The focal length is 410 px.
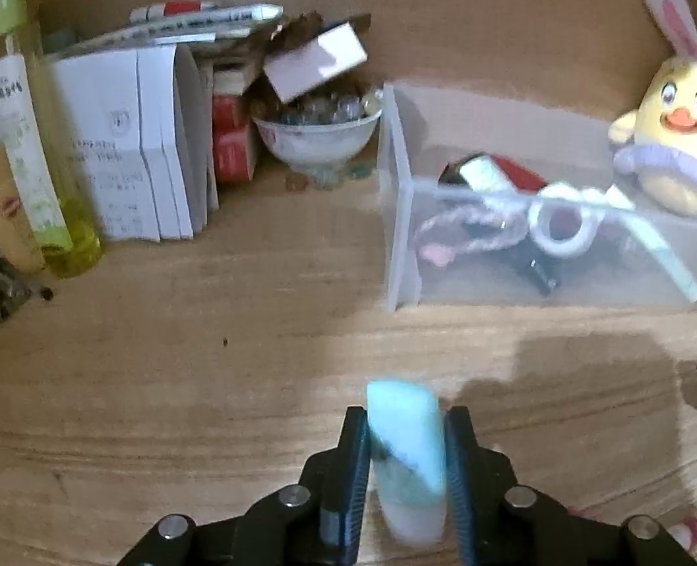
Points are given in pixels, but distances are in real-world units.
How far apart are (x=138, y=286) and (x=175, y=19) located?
18.2cm

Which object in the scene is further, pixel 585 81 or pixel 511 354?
pixel 585 81

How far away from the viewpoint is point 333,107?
0.289m

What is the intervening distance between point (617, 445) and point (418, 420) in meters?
0.130

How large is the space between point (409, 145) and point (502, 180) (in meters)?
0.110

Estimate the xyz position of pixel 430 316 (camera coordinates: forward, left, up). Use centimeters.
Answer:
(21.6, -4.4, -1.8)

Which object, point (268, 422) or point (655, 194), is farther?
point (655, 194)

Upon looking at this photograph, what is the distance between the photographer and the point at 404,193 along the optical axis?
16.6 centimetres

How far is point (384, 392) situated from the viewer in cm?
10.7

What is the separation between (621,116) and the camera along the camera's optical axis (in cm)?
36.5

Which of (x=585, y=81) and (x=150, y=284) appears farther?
(x=585, y=81)

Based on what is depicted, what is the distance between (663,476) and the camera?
135mm

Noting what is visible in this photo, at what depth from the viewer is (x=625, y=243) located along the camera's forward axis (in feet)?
0.599

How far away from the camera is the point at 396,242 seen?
186 millimetres

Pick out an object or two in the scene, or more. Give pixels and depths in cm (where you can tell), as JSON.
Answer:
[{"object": "bowl", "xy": [314, 136], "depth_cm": 27.9}, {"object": "green spray bottle", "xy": [31, 123]}, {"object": "pale mint tube", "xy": [410, 472], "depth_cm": 9.2}, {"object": "clear plastic bin", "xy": [403, 235]}]

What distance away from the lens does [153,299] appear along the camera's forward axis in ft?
0.737

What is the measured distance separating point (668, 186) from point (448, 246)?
254 mm

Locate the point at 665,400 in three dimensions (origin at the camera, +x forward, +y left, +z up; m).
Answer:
(0.168, -0.175, -0.064)
